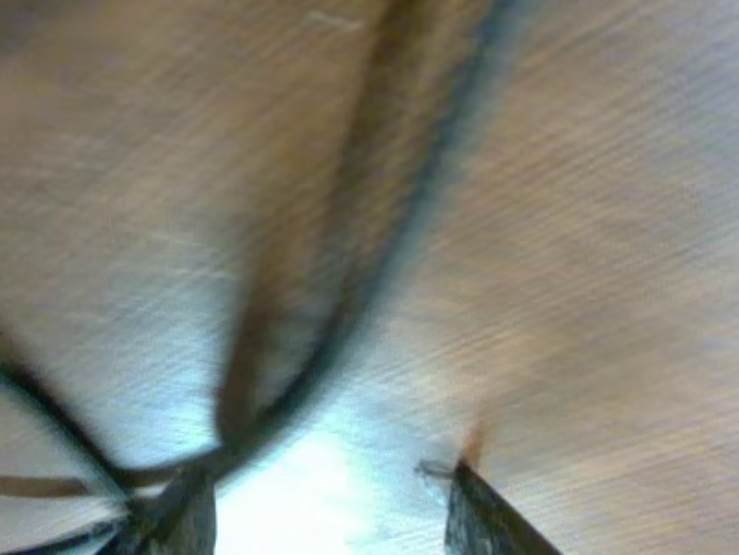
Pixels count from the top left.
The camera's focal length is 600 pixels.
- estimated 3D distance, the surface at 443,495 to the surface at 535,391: 1.0 in
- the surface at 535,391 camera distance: 3.3 in
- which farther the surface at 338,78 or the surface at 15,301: the surface at 15,301
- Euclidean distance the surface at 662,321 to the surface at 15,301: 3.5 in
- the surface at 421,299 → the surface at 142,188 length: 1.5 in
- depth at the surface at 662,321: 3.0 in
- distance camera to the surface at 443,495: 3.8 in
